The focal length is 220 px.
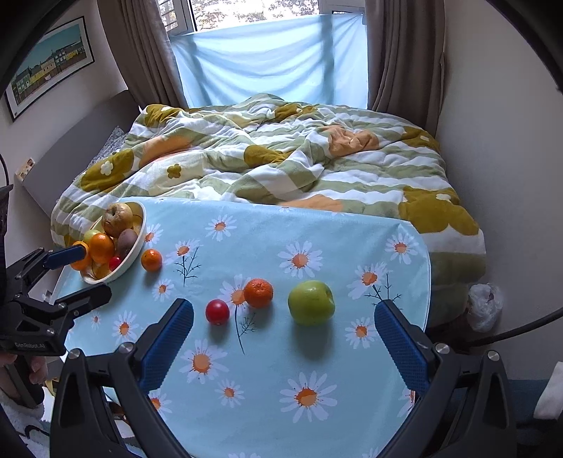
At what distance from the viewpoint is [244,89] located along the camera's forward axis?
1235 mm

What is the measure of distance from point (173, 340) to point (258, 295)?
165mm

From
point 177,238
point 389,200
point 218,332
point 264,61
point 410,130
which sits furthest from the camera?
point 264,61

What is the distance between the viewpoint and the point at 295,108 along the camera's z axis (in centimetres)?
98.9

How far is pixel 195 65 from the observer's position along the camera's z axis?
1084 mm

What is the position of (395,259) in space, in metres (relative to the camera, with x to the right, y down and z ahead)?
(0.164, 0.027, 0.282)

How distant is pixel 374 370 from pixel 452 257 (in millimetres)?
330

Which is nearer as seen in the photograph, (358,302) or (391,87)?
(358,302)

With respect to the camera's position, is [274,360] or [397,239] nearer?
[274,360]

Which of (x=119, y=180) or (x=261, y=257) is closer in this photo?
(x=261, y=257)

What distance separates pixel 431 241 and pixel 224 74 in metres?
1.57

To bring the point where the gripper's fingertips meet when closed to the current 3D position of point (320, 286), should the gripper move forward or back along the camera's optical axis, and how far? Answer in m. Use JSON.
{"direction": "forward", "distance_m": 0.099}

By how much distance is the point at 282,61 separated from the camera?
3.388 ft

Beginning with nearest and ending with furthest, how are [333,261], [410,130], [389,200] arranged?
[333,261] < [389,200] < [410,130]

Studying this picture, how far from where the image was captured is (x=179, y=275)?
1.005ft

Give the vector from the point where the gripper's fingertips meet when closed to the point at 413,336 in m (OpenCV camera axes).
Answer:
(0.055, 0.004, -0.056)

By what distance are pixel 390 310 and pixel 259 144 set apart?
2.891 ft

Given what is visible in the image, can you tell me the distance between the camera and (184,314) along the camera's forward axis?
10.0 cm

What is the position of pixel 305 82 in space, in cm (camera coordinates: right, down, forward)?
(15.3, -103.5, 113.3)

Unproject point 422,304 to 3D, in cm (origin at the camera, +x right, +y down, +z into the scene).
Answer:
(17.0, 7.7, 21.5)

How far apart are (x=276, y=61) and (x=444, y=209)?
1324mm

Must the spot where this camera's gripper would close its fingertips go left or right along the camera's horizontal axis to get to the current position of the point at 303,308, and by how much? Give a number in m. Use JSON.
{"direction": "right", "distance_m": 0.021}

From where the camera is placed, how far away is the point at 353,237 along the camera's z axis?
31.2cm

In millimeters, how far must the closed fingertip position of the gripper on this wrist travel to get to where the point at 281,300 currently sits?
147

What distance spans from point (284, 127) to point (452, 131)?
854 millimetres

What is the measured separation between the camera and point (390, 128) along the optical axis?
2.603ft

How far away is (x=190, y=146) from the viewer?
2.842 ft
